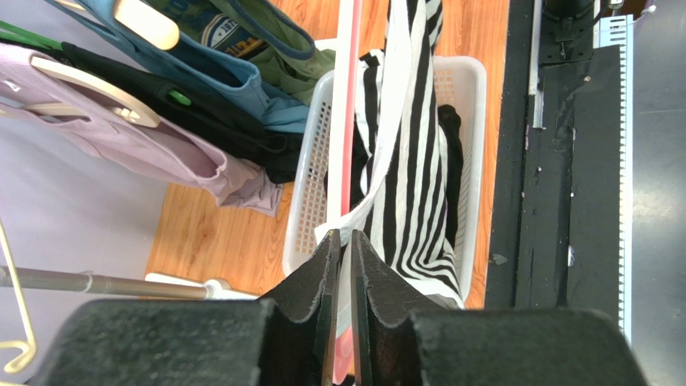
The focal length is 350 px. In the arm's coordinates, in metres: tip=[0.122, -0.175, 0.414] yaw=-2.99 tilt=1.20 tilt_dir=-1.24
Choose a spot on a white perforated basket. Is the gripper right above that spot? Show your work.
White perforated basket: at (458, 70)
Where the gripper would land: (454, 278)
Error right in the image ≈ 0.027 m
Error up in the image ≈ 0.286 m
Image right, in the arm's axes = (cos(yaw), sin(yaw)) = (cos(-2.99), sin(-2.99)) = (-0.989, -0.151)
Image up, in the arm's axes = (-sin(yaw), cos(yaw)) = (0.151, -0.989)
Move = error right * image right + error up * image up = 0.027 * (-0.989, -0.151) + 0.286 * (0.151, -0.989) = (0.016, -0.287) m
Goal = tip + move = (0.122, -0.175) + (0.016, -0.287) = (0.138, -0.462) m
Length of the move = sqrt(0.016^2 + (-0.287)^2) = 0.287 m
Lined up (within 0.02 m)? 0.287 >= 0.02, so no
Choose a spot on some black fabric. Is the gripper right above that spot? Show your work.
Black fabric: at (213, 118)
Where the gripper would land: (454, 278)
Error right in the image ≈ -0.246 m
Error up in the image ≈ 0.182 m
Image right, in the arm's axes = (cos(yaw), sin(yaw)) = (cos(-2.99), sin(-2.99)) = (-0.989, -0.151)
Image up, in the arm's axes = (-sin(yaw), cos(yaw)) = (0.151, -0.989)
Move = error right * image right + error up * image up = -0.246 * (-0.989, -0.151) + 0.182 * (0.151, -0.989) = (0.271, -0.143) m
Goal = tip + move = (0.122, -0.175) + (0.271, -0.143) = (0.393, -0.318) m
Length of the move = sqrt(0.271^2 + (-0.143)^2) = 0.306 m
Lined up (within 0.02 m)? 0.306 >= 0.02, so no
